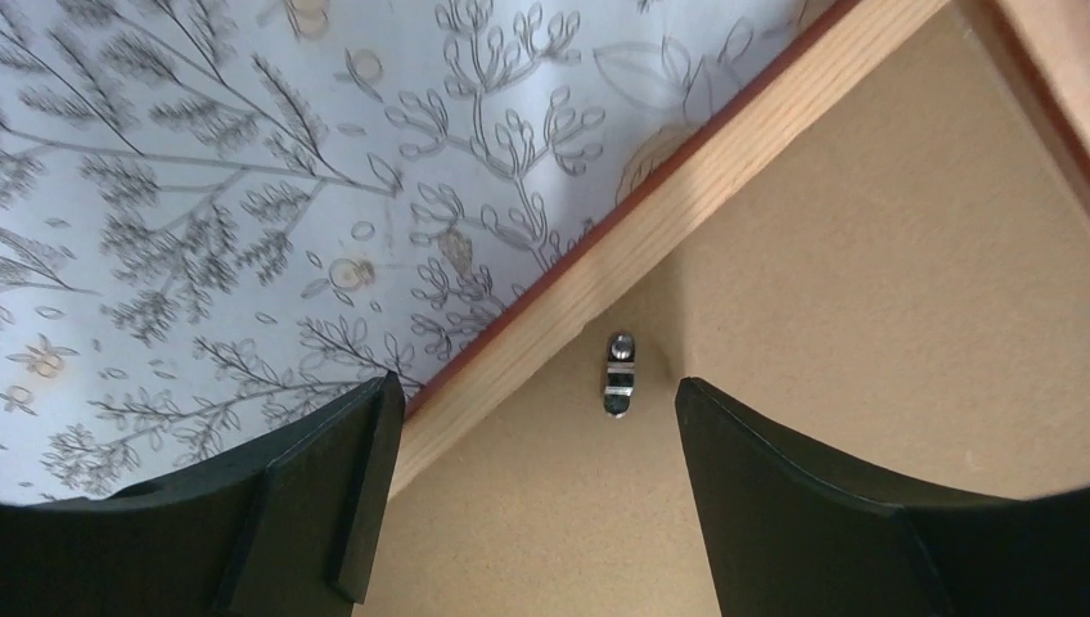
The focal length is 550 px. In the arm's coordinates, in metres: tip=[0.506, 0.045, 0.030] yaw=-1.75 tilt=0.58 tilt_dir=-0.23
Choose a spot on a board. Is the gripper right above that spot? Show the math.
Board: pixel (874, 257)
Where the gripper would land: (539, 372)
Error right in the image ≈ 0.091 m
Error up in the image ≈ 0.033 m
Image right, in the arm's axes = (cos(yaw), sin(yaw)) = (cos(-1.75), sin(-1.75)) = (-0.178, -0.984)
Image up, in the arm's axes = (-sin(yaw), cos(yaw)) = (0.984, -0.178)
Move = error right * image right + error up * image up = 0.091 * (-0.178, -0.984) + 0.033 * (0.984, -0.178) = (0.016, -0.095) m
Target = tip + move = (0.506, 0.045) + (0.016, -0.095) = (0.522, -0.050) m
Length of the move = sqrt(0.016^2 + (-0.095)^2) = 0.096 m
Lined up (within 0.02 m)? 0.096 >= 0.02, so no
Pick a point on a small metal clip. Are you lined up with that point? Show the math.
Small metal clip: pixel (618, 374)
Where the gripper would land: (539, 372)
Error right in the image ≈ 0.022 m
Error up in the image ≈ 0.000 m
Image right, in the arm's axes = (cos(yaw), sin(yaw)) = (cos(-1.75), sin(-1.75)) = (-0.178, -0.984)
Image up, in the arm's axes = (-sin(yaw), cos(yaw)) = (0.984, -0.178)
Move = error right * image right + error up * image up = 0.022 * (-0.178, -0.984) + 0.000 * (0.984, -0.178) = (-0.004, -0.022) m
Target = tip + move = (0.506, 0.045) + (-0.004, -0.022) = (0.502, 0.023) m
Length of the move = sqrt((-0.004)^2 + (-0.022)^2) = 0.022 m
Lined up (within 0.02 m)? 0.022 >= 0.02, so no
